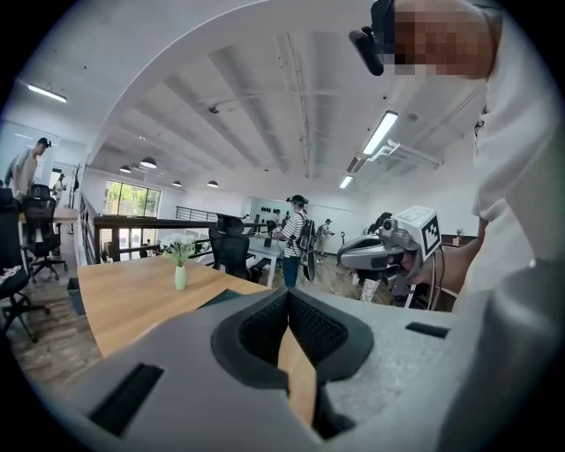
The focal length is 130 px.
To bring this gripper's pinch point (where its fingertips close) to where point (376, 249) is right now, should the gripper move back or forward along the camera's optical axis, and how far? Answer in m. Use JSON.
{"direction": "forward", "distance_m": 0.077}

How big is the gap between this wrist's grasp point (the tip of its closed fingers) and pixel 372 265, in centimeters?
14.8

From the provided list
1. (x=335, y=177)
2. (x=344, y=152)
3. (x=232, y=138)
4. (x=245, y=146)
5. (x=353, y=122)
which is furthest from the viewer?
(x=335, y=177)

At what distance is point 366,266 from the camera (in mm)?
183

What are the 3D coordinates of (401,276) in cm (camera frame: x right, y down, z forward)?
(20.2, 9.1, 17.7)

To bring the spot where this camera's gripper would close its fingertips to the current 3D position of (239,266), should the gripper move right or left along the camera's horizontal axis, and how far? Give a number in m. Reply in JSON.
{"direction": "left", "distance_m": 0.446}

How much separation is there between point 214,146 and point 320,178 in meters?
4.47

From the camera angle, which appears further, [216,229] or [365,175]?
[365,175]

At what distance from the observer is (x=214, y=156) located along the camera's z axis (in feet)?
15.97

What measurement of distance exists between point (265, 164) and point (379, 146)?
462.0 centimetres

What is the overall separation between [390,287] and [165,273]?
102.4 cm

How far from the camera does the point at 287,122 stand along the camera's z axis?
2.83 m

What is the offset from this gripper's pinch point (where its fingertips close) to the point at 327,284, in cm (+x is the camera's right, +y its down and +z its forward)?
(98.2, 132.2, 266.9)

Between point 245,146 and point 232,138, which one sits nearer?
point 232,138

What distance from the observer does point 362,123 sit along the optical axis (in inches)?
84.79

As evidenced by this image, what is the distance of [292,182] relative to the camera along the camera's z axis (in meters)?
5.55

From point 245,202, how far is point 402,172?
5843 mm

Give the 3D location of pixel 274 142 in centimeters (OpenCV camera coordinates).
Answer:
(-32.0, -261.6, 387.9)

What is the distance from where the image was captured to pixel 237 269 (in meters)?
1.26

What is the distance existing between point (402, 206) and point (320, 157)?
9.664ft

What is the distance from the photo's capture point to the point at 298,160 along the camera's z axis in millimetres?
4810

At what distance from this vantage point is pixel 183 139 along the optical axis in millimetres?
3568

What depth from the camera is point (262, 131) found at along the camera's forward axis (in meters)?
3.27

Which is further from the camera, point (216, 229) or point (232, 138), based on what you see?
point (232, 138)

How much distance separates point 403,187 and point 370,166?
120.7 cm

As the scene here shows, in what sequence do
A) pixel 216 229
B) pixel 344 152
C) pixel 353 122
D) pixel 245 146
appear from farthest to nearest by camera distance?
pixel 245 146
pixel 344 152
pixel 353 122
pixel 216 229

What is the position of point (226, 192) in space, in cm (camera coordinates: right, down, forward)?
(-263.5, -146.6, 572.8)
